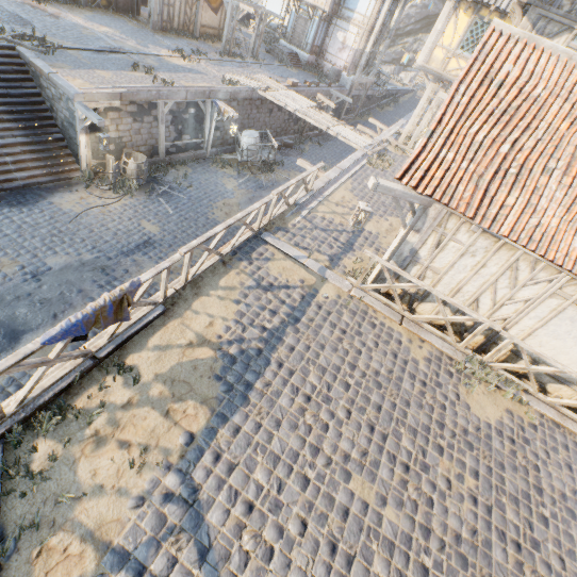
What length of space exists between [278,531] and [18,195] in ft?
44.4

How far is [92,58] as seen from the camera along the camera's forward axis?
14.2 metres

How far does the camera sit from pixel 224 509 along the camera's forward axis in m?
4.79

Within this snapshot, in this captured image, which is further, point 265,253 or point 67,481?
point 265,253

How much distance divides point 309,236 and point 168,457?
22.3 ft

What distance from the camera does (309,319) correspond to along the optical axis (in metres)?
7.71

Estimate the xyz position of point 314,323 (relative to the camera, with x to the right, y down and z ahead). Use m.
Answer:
(0.58, 0.75, 7.70)

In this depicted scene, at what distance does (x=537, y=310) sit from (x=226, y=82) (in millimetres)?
17573

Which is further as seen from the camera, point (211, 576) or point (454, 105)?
point (454, 105)

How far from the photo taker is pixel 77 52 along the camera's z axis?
1406 centimetres

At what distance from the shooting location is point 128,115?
13636 millimetres

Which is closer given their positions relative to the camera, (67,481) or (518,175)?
(67,481)

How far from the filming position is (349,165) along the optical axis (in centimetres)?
1468

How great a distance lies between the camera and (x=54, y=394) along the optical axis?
4889 millimetres

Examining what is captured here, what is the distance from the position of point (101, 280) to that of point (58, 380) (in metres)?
6.30

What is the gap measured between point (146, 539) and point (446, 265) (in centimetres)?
740

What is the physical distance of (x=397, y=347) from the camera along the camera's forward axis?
804 centimetres

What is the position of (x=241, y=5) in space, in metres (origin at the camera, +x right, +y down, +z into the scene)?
(-2.85, -17.00, 19.43)

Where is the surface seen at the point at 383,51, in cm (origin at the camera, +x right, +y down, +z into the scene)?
(750, -1870, 2592)

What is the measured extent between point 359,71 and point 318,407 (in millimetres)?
26880

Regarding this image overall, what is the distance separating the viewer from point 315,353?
23.3 ft

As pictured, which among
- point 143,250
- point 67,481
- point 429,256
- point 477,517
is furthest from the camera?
point 143,250

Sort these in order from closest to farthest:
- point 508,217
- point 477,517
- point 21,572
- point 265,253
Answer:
point 21,572 < point 477,517 < point 508,217 < point 265,253
